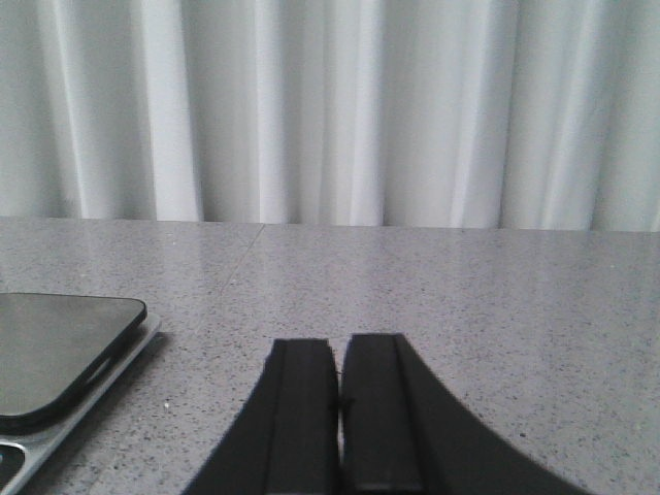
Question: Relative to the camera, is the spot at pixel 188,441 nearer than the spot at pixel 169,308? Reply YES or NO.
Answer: YES.

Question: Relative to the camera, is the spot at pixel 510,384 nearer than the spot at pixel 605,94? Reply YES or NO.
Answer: YES.

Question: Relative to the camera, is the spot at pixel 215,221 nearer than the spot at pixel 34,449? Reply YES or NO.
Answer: NO.

